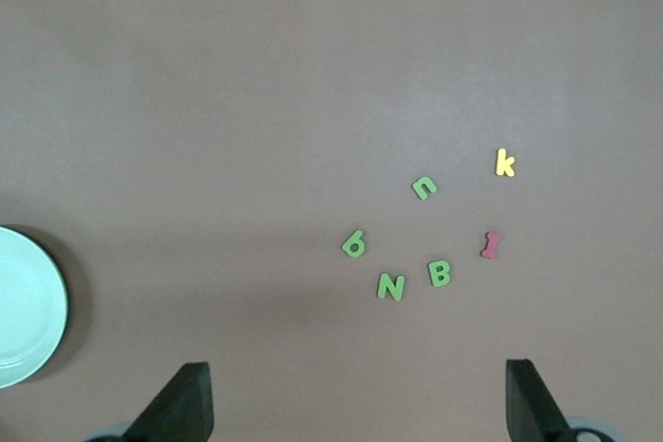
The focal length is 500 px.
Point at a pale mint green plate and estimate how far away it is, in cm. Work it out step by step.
Location: (20, 287)
Opposite edges: (22, 235), (22, 379)
Span in pixels = 379 - 235 = 144 px
Real span: about 17.4 cm
Depth = focal length * real span / span in pixels = 500 * 17.4 / 144 = 60.4 cm
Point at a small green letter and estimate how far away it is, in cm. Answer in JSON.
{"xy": [354, 245], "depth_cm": 62.5}
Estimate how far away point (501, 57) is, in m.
0.627
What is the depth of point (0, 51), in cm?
60.5
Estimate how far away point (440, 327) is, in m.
0.636
